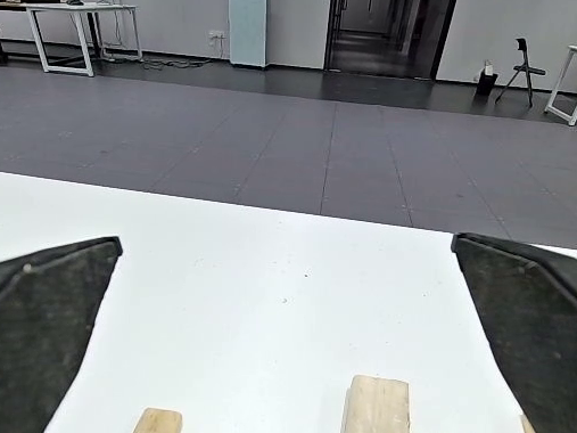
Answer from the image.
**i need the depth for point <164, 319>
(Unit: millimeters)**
roughly 293 millimetres

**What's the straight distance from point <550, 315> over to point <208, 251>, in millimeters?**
roughly 341 millimetres

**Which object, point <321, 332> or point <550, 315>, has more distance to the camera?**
point <321, 332>

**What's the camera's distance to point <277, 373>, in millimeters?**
roughly 253 millimetres

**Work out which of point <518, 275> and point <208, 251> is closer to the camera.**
point <518, 275>

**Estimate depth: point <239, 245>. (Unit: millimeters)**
roughly 383 millimetres

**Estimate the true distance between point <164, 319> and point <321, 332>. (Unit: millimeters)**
roughly 133 millimetres

